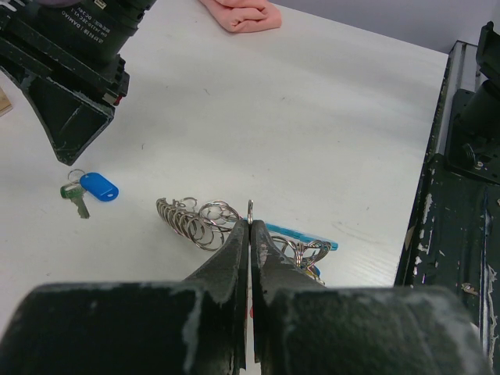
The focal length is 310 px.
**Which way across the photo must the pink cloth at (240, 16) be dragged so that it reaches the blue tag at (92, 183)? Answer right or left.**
Left.

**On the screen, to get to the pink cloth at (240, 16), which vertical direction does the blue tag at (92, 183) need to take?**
Up.

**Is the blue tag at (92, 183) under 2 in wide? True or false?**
True.

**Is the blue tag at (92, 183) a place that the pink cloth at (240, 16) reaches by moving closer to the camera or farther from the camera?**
Closer.

